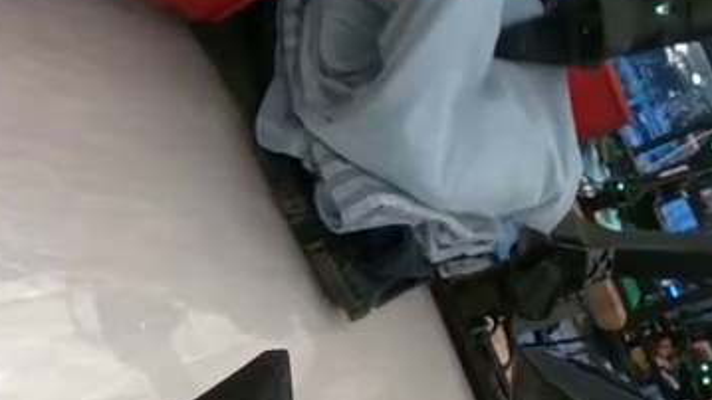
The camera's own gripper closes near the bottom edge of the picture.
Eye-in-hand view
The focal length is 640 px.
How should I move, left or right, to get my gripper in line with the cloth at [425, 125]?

right

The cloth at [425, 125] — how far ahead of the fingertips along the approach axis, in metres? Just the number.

0.335

